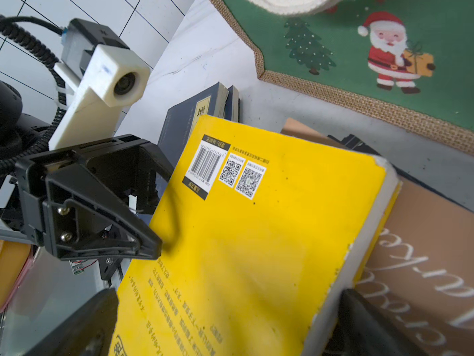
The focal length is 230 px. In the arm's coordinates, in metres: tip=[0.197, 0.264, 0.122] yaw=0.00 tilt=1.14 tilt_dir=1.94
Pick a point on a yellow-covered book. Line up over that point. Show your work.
Yellow-covered book: at (275, 206)
Going straight down, the gripper lands at: (245, 302)
Error right in the image ≈ 0.020 m
Error up in the image ≈ 0.039 m
Image right, in the arm's axes = (cos(yaw), sin(yaw)) = (cos(0.00), sin(0.00)) = (1.000, 0.000)
Image up, in the arm's axes = (-sin(yaw), cos(yaw)) = (0.000, 1.000)
Move = error right · image right + error up · image up = 0.020 · (1.000, 0.000) + 0.039 · (0.000, 1.000) = (0.020, 0.039) m
Goal = tip + move = (0.197, 0.264) + (0.020, 0.039) = (0.217, 0.303) m
Length of the move = √(0.020² + 0.039²) = 0.044 m
Lined up before moving (within 0.02 m)? 0.044 ≥ 0.02, so no
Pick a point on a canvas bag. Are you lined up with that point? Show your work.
Canvas bag: at (462, 82)
Going straight down, the gripper lands at: (245, 302)
Error right in the image ≈ 0.117 m
Error up in the image ≈ 0.102 m
Image right, in the arm's axes = (cos(yaw), sin(yaw)) = (cos(0.00), sin(0.00)) = (1.000, 0.000)
Image up, in the arm's axes = (-sin(yaw), cos(yaw)) = (0.000, 1.000)
Move = error right · image right + error up · image up = 0.117 · (1.000, 0.000) + 0.102 · (0.000, 1.000) = (0.117, 0.102) m
Goal = tip + move = (0.197, 0.264) + (0.117, 0.102) = (0.314, 0.366) m
Length of the move = √(0.117² + 0.102²) = 0.155 m
Lined up (within 0.02 m)? 0.155 ≥ 0.02, so no
